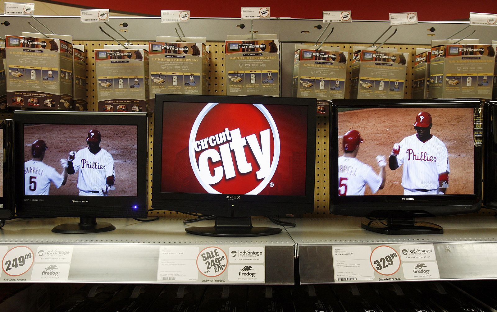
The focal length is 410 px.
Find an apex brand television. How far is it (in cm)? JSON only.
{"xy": [234, 158], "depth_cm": 126.9}
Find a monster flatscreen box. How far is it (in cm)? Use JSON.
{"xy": [39, 72], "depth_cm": 138.1}
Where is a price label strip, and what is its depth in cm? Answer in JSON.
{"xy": [212, 264], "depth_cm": 105.1}
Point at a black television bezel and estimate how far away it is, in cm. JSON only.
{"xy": [221, 199], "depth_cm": 126.0}
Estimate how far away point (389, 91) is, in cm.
147.4
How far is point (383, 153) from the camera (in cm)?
128.6
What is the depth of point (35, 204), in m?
1.272
